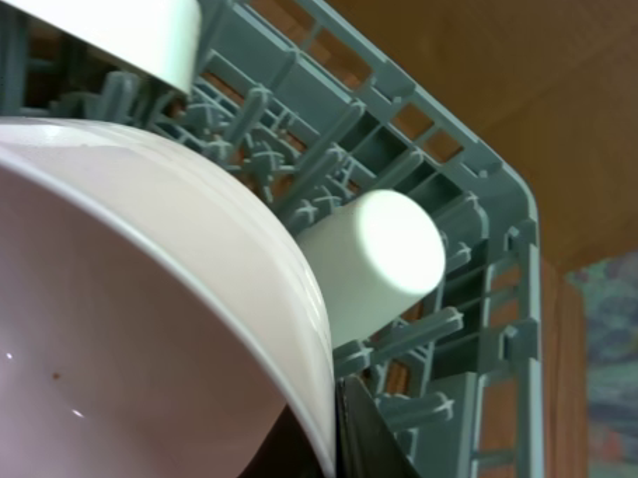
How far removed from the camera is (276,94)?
0.342 metres

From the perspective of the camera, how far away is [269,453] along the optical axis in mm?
63

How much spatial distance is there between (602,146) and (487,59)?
14.3 cm

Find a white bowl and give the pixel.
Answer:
(97, 292)

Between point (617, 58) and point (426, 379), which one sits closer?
point (426, 379)

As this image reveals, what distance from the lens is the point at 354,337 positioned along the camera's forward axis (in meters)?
0.234

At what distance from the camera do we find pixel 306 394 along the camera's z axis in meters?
0.069

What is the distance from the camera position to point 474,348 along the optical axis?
302 mm

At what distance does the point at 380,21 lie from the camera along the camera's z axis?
441mm

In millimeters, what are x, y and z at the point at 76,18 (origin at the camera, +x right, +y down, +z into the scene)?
(-95, -86, 178)

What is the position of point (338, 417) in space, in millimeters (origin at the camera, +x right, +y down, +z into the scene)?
(3, 30, 76)

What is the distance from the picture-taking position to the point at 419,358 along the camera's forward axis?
0.324 meters

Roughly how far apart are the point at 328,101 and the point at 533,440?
0.837 feet

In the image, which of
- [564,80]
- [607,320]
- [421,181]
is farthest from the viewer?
[607,320]

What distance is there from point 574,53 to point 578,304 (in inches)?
11.41

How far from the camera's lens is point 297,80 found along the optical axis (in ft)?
1.089

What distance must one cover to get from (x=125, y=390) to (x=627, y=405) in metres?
0.744

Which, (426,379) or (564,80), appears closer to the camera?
(426,379)
